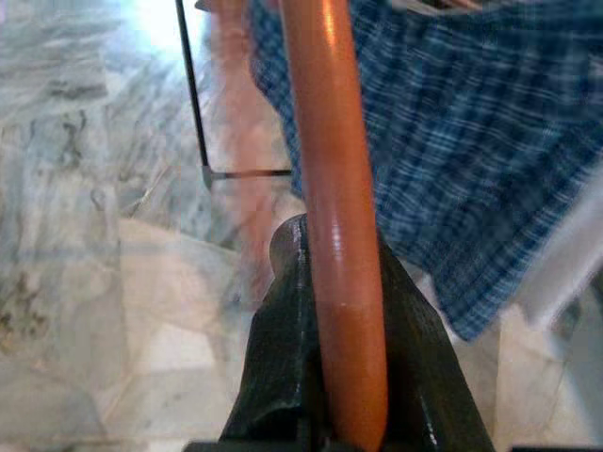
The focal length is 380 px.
[request] For this image, determine the depth of the spot at pixel (163, 252). (Unit: centimetres)
[reply] 90.2 cm
[request] Tell me the depth offset from the spot at pixel (331, 73) to the spot at pixel (113, 400). (Unit: centimetres)
[reply] 68.8 cm
[request] If I drew a straight line from the spot at pixel (98, 393) to the spot at pixel (113, 400), how long would it be? (Unit: centimetres)
[reply] 3.6 cm
[request] farther from camera: the spot at pixel (149, 195) or the spot at pixel (98, 393)?
[reply] The spot at pixel (149, 195)
[request] Distance from camera to the spot at pixel (24, 239): does it exceed 40 cm? Reply YES or NO.
[reply] YES
[request] How far is the spot at pixel (259, 186) from where the picture was taken? (Unit: centimetres)
[reply] 101.0 cm
[request] Estimate, in the real 3D scene, the distance from the spot at pixel (259, 186) to the spot at pixel (24, 239). (Unit: centimetres)
[reply] 57.6 cm
